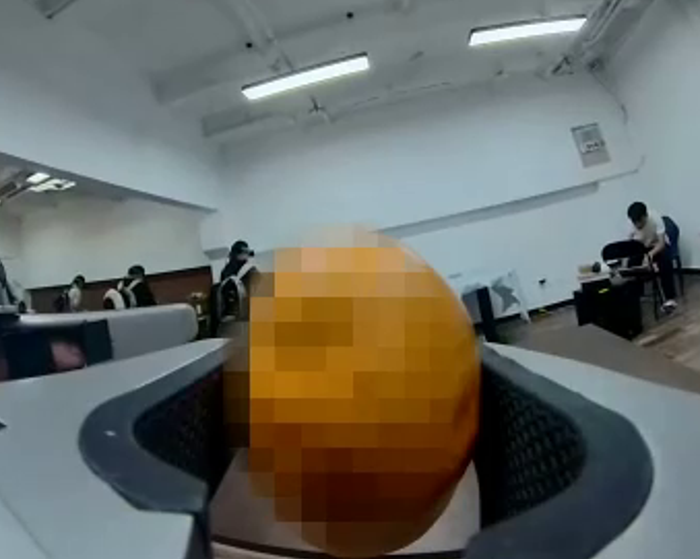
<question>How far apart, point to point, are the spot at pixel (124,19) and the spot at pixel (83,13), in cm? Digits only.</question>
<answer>42.0</answer>
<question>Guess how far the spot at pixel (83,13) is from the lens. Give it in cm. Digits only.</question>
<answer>169.7</answer>
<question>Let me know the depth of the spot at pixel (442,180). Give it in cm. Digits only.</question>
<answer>397.3</answer>
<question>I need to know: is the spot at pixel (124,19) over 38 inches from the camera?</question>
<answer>yes</answer>
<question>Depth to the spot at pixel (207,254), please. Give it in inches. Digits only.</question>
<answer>181.9</answer>
